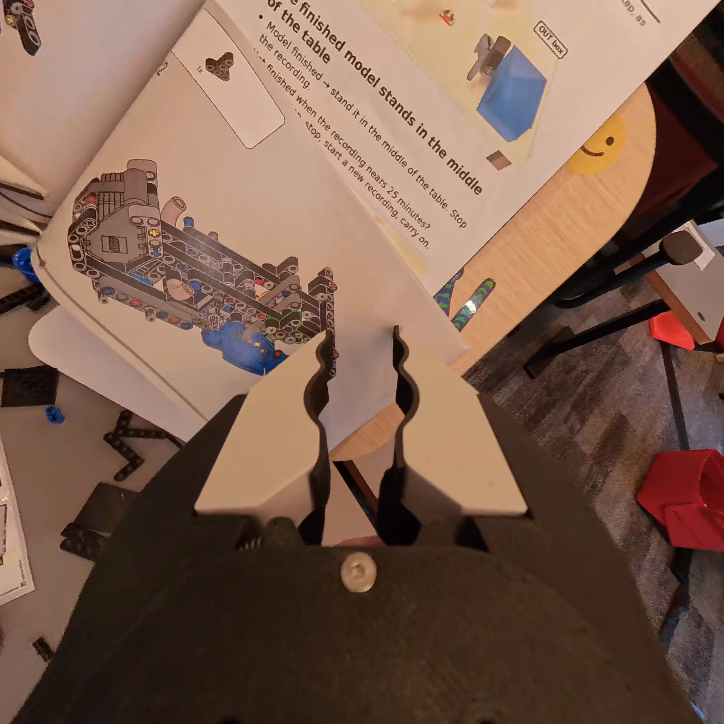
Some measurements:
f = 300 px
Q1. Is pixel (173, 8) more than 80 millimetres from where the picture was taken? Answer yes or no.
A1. yes

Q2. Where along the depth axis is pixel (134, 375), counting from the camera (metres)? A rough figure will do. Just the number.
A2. 0.29

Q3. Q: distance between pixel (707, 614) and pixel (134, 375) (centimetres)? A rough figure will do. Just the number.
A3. 262

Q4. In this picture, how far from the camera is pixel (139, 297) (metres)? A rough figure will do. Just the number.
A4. 0.13

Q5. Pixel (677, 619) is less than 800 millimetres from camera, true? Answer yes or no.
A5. no

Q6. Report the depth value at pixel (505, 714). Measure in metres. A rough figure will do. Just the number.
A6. 0.04

